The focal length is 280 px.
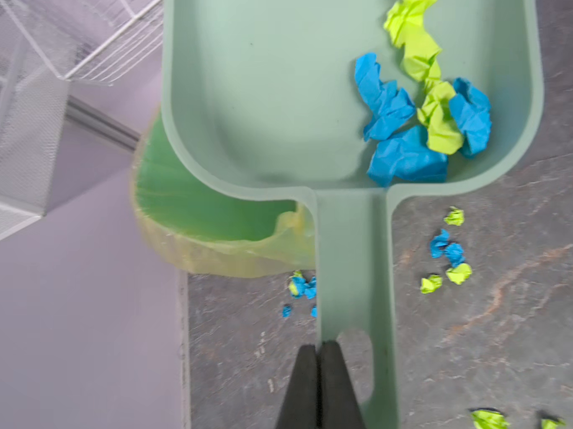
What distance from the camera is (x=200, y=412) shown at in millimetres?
499

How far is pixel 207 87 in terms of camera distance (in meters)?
0.143

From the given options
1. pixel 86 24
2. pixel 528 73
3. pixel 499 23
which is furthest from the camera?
pixel 86 24

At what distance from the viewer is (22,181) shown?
324mm

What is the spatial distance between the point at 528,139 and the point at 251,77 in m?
0.126

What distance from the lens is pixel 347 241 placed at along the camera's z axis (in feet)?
0.306

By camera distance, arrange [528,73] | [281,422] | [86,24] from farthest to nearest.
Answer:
[86,24], [528,73], [281,422]

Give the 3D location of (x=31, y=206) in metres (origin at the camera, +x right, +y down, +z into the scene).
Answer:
(-0.265, -0.009, 0.324)

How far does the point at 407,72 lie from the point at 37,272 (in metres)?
0.561

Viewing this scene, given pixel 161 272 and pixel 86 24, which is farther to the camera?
pixel 161 272

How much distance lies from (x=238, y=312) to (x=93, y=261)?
0.268 m

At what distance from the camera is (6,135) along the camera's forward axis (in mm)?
322

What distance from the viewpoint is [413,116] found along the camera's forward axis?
0.135 meters

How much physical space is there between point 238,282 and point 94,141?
397mm

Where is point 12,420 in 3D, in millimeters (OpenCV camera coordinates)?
(-338, 239, 399)

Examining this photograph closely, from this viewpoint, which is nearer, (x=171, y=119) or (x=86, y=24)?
(x=171, y=119)

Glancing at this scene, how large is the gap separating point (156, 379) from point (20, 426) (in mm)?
184

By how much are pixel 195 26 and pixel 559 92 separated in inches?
18.03

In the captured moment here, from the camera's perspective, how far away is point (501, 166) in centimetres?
8.8

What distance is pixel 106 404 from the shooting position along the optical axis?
0.482 m

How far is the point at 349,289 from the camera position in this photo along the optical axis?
0.094 metres

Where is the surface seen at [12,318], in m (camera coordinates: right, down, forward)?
(-0.368, 0.130, 0.428)

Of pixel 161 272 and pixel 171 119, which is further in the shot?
pixel 161 272
